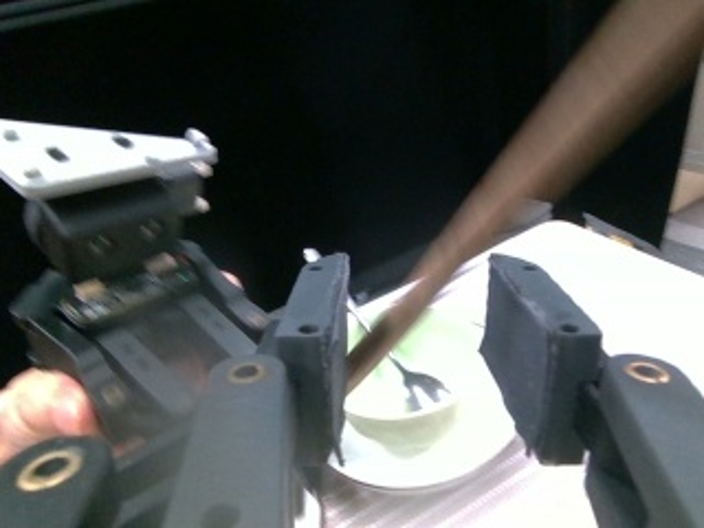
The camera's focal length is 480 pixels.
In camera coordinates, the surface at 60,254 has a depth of 0.169 metres.
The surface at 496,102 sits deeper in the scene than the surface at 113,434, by 1.437 metres.
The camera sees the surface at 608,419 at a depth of 0.064 metres.
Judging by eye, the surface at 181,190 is 0.187 metres from the camera.
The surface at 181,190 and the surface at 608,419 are 0.166 metres apart.
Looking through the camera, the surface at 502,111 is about 1.624 metres away.
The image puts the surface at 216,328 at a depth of 0.184 metres.
